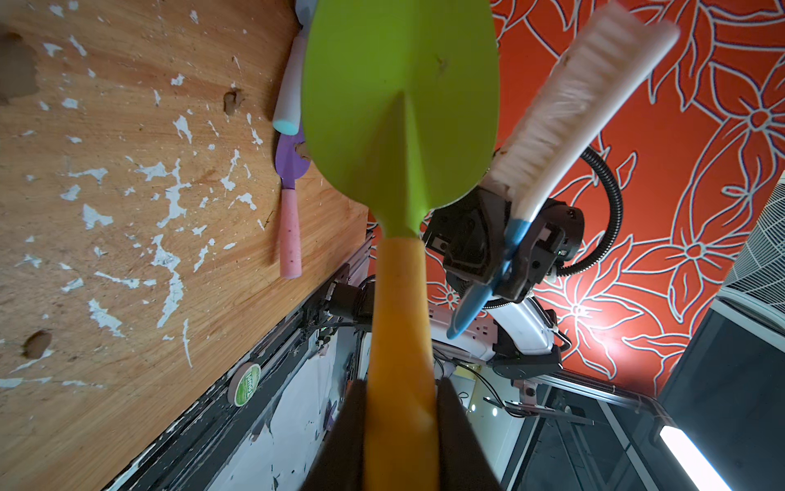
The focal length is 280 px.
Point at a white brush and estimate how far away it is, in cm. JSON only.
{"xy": [573, 97], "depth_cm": 14.2}
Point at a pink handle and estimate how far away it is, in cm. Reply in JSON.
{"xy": [289, 229], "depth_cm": 33.4}
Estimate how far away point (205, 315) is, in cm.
26.0
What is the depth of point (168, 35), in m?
0.181
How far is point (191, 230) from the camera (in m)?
0.228
